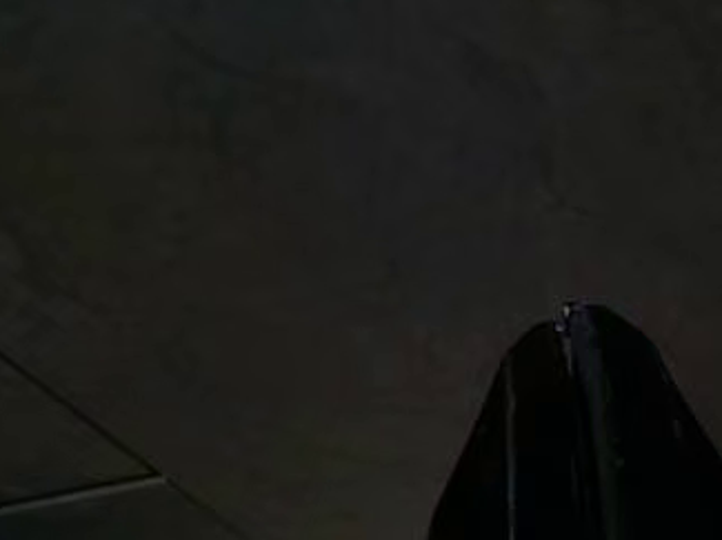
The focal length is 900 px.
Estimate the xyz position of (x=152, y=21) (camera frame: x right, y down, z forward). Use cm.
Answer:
(-7.6, -9.2, 33.9)

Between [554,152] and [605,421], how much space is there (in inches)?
13.08

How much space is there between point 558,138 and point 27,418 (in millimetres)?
361

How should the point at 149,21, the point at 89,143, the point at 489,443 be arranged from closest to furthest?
1. the point at 489,443
2. the point at 149,21
3. the point at 89,143

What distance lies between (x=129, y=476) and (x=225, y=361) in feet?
0.524

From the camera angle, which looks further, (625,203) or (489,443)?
(625,203)

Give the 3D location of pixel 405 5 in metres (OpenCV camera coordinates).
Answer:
(0.016, -0.099, 0.334)

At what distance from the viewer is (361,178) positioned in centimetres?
40.8

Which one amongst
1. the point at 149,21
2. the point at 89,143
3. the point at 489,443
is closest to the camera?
the point at 489,443

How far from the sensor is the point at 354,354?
521mm

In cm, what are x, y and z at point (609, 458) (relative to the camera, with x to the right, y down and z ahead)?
(2.1, 1.6, 7.4)

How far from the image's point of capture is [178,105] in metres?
0.374

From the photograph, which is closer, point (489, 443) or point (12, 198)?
point (489, 443)

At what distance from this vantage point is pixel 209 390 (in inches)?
21.52

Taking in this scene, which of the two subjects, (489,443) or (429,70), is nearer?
(489,443)

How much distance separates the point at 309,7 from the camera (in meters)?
0.335

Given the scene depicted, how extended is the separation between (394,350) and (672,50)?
24.2 centimetres

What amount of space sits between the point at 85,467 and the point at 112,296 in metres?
0.190

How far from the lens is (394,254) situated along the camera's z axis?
451 mm

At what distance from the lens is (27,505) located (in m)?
0.659

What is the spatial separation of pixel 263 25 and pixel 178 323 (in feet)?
0.662

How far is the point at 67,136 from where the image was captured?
38.8 cm

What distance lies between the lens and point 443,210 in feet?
1.400
